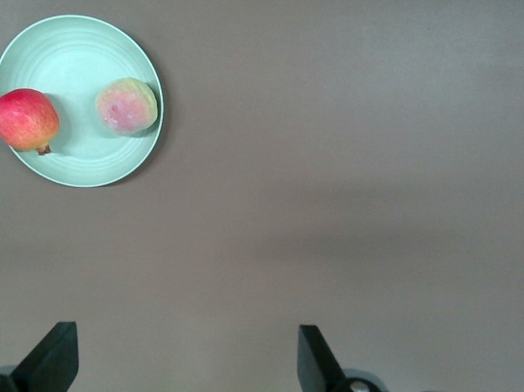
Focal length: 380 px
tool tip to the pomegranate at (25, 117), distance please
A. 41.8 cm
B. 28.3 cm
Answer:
A.
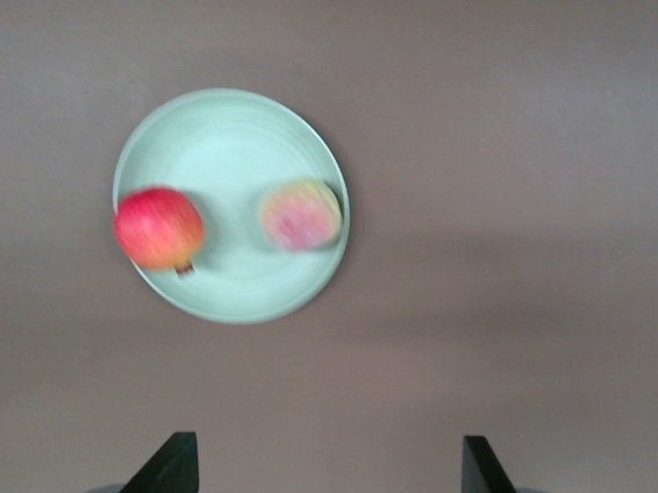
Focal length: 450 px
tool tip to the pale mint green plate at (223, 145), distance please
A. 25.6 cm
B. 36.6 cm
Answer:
B.
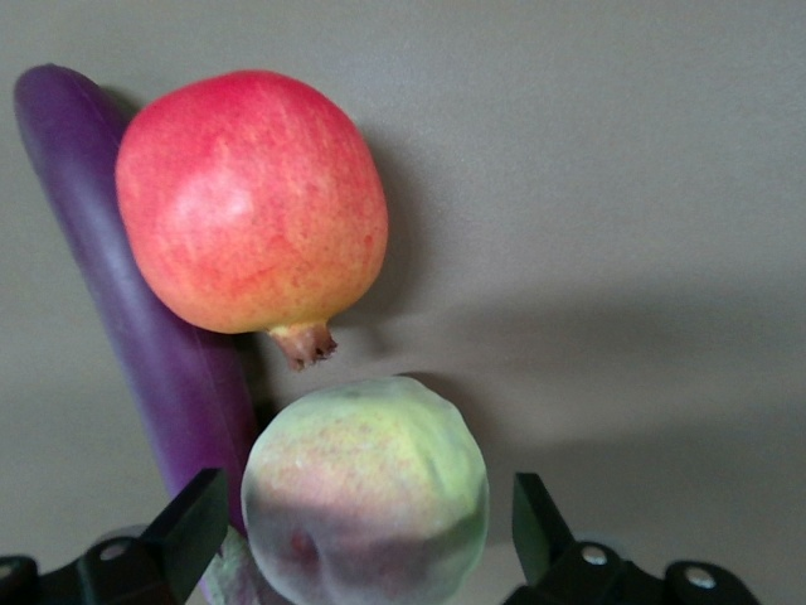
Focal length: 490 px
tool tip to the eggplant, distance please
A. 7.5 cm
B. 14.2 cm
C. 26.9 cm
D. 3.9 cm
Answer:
A.
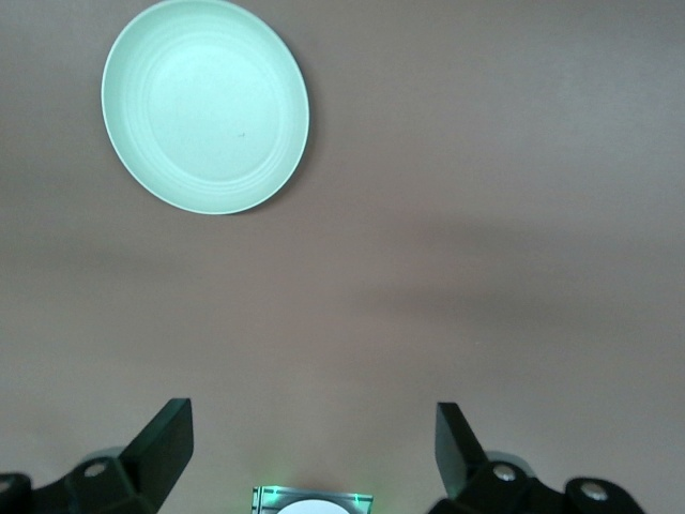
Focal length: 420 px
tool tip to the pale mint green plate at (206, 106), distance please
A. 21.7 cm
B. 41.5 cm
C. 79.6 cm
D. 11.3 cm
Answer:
B.
